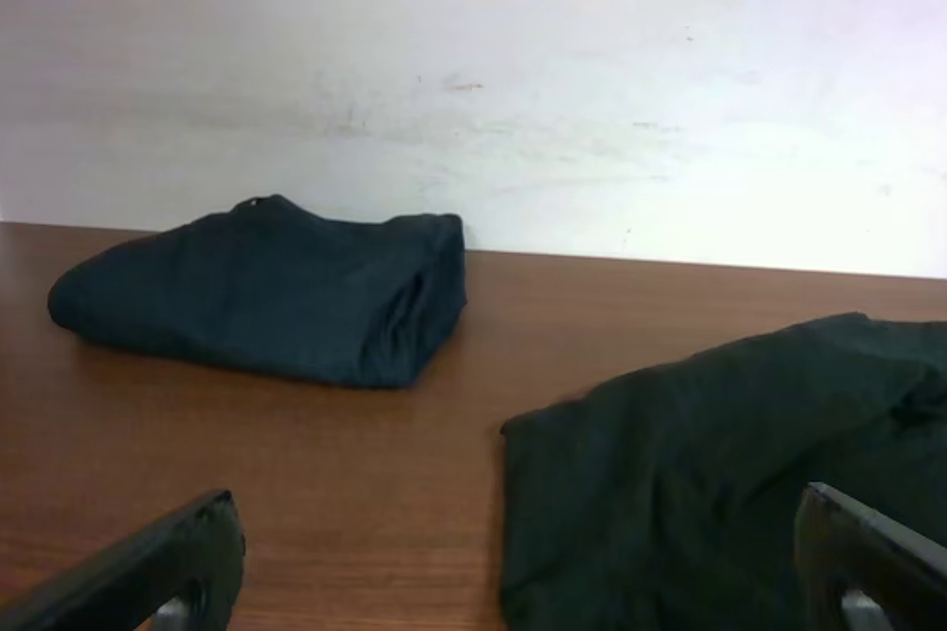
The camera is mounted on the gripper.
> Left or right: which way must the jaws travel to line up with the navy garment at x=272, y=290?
left
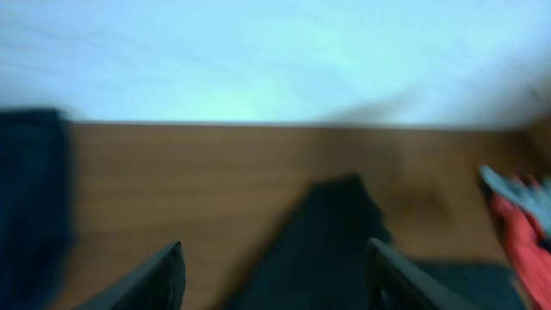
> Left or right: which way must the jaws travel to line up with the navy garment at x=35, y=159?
left
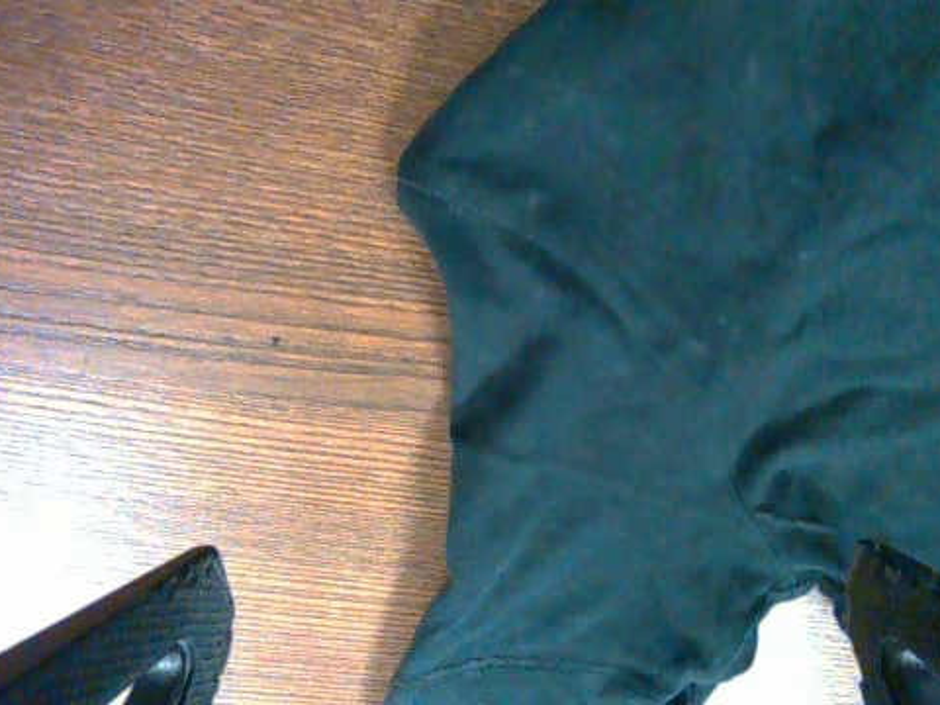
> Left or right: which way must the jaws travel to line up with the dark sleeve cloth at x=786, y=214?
right
